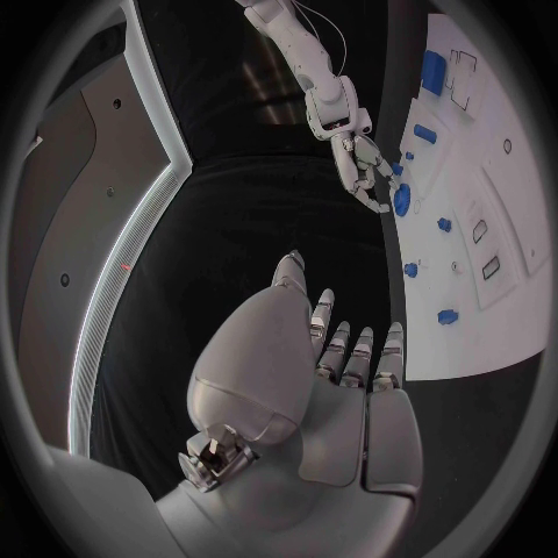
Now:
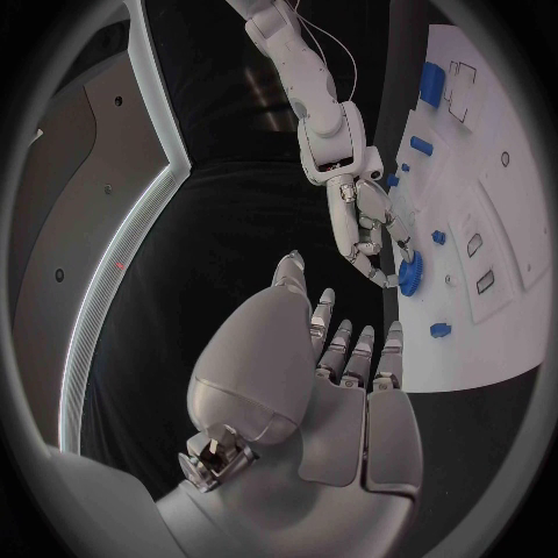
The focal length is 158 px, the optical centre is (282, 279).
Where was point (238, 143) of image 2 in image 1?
[239, 138]
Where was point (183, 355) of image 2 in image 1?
[190, 351]
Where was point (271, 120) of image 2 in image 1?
[271, 113]
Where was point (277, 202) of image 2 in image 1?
[280, 196]
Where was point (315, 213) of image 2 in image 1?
[319, 205]
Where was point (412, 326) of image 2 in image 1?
[419, 314]
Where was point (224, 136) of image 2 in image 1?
[225, 132]
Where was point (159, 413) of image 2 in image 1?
[168, 410]
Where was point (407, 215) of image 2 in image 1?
[412, 203]
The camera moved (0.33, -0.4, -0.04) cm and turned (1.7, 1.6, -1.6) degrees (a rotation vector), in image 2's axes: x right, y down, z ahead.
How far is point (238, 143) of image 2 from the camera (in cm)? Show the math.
Match in image 1: (239, 138)
Lens distortion: too large to triangulate
Estimated depth ≈ 79.1 cm
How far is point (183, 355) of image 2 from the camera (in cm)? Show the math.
Match in image 1: (190, 351)
Lens distortion: too large to triangulate
Estimated depth ≈ 50.0 cm
